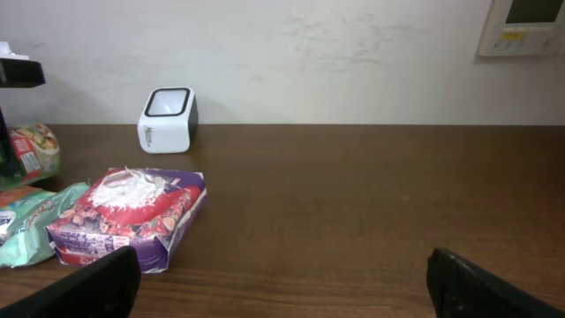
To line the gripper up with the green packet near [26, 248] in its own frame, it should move 24.9 cm to the left and 12.5 cm down.
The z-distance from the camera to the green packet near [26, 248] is 27.9 cm.
